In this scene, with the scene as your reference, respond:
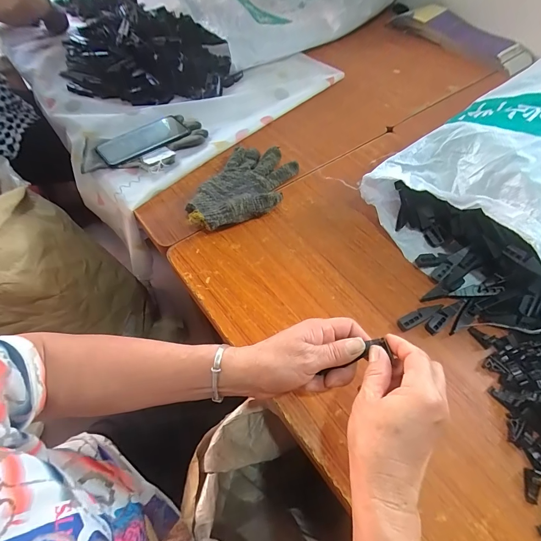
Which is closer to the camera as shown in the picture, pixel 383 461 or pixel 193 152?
pixel 383 461

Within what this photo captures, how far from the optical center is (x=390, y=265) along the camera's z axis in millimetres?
467

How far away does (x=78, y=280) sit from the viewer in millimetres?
690

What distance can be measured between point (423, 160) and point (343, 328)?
0.288m

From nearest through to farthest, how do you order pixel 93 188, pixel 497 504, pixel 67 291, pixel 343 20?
pixel 497 504 < pixel 93 188 < pixel 67 291 < pixel 343 20

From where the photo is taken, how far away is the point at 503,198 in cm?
39.2

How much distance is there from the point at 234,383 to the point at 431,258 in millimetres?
329

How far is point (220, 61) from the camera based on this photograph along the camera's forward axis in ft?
2.486

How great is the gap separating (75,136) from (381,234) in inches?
22.44

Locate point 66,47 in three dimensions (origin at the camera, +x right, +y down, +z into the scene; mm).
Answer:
(-485, -531, 771)

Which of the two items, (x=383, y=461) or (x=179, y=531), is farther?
(x=179, y=531)

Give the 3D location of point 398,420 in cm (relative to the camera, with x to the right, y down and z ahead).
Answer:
(9.6, 11.3, 24.3)

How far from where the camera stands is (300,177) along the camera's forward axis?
22.54 inches

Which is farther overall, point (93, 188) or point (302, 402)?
point (93, 188)

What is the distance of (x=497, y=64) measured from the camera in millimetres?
783

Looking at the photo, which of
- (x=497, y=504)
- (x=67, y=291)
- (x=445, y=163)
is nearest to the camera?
(x=497, y=504)

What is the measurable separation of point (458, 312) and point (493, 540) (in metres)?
0.234

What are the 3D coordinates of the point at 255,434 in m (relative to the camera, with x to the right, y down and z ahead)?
(-0.021, 0.238, 0.472)

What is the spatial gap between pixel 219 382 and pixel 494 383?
32.3 cm

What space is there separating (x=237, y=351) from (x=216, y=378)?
0.106 feet

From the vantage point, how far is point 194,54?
713mm

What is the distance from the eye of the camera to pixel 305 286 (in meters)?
0.449

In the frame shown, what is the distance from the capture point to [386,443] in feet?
0.788
